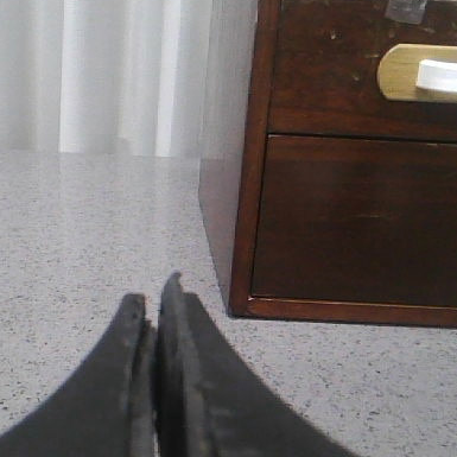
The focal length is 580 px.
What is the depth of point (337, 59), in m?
0.314
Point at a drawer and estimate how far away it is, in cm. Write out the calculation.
Location: (370, 222)
Edge pixels: (395, 305), (403, 141)
Size in the image = sqrt((403 - 395)^2 + (305 - 141)^2) = 164 px
Actual size ≈ 10.1 cm
Depth = focal length * actual size / size in the image = 580 * 10.1 / 164 = 35.7 cm
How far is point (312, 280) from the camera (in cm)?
35.2
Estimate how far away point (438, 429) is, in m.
0.270
